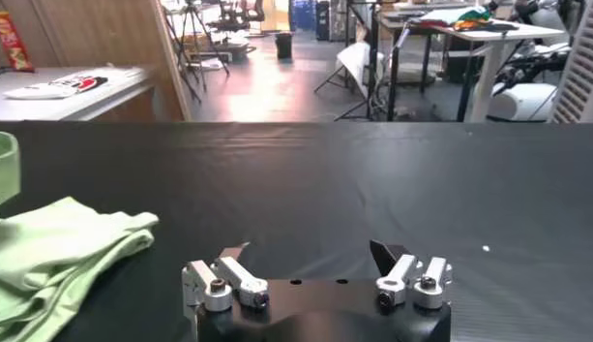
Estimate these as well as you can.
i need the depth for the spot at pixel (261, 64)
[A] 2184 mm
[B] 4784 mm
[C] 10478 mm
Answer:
B
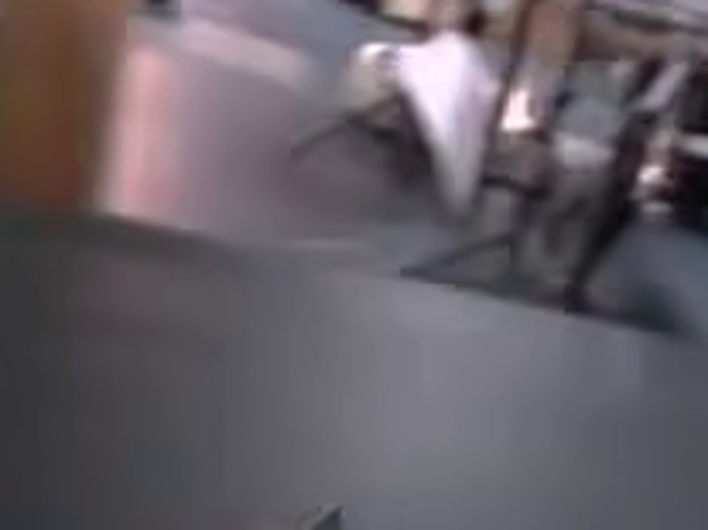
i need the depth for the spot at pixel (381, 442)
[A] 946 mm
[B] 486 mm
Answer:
B
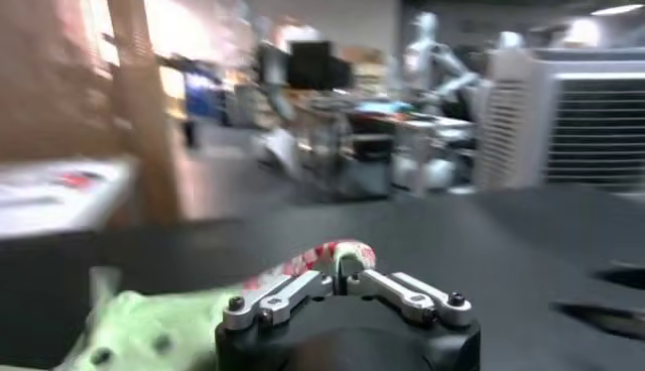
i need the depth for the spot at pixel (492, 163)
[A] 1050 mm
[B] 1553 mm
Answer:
B
